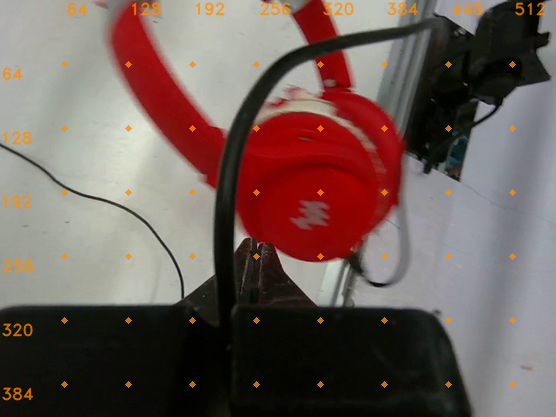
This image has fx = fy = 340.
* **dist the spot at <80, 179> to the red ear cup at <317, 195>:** 0.268 m
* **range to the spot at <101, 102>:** 0.335 m
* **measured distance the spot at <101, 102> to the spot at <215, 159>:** 0.263 m
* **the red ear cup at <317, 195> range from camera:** 0.156 m
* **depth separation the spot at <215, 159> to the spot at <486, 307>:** 0.360 m
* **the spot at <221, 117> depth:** 0.374 m
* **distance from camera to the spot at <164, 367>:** 0.035 m
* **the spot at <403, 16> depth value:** 0.463 m
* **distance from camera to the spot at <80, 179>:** 0.327 m
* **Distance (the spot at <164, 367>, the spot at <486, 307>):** 0.577 m
